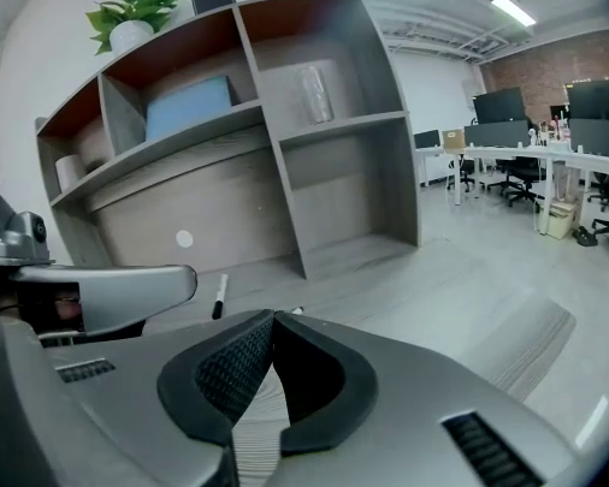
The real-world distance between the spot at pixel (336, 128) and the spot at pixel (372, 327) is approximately 30.5 cm.
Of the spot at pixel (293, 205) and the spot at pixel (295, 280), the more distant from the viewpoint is the spot at pixel (295, 280).
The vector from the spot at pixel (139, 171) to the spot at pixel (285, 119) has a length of 38.7 cm.
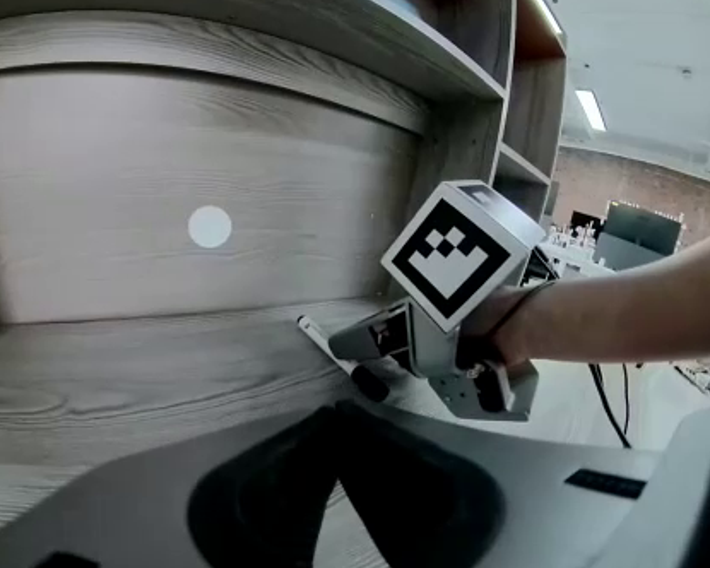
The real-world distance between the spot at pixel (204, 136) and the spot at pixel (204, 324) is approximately 21.3 cm.
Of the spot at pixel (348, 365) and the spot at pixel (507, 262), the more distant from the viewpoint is the spot at pixel (348, 365).
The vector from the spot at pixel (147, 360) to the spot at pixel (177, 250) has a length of 12.4 cm.
